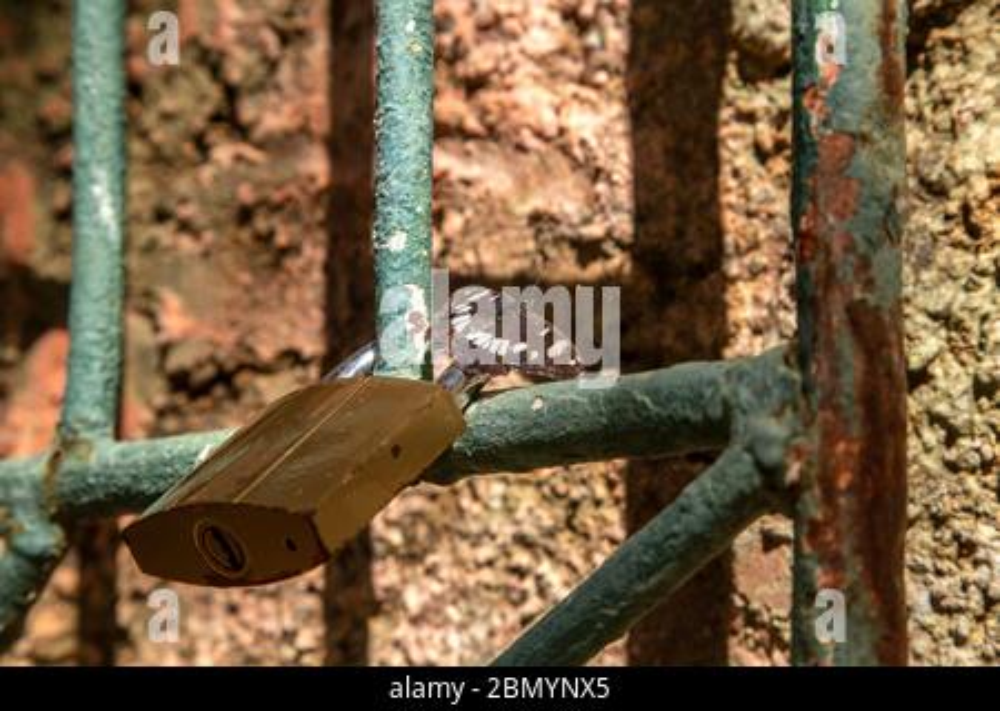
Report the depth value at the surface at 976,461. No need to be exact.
About 20 inches

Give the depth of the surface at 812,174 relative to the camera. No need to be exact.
About 17 inches

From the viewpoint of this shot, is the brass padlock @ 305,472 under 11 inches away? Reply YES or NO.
NO

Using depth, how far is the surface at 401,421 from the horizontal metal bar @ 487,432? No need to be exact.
About 1 inch

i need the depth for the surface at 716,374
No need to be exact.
About 17 inches

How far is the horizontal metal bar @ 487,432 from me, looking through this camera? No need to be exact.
About 18 inches

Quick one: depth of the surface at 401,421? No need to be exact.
About 18 inches

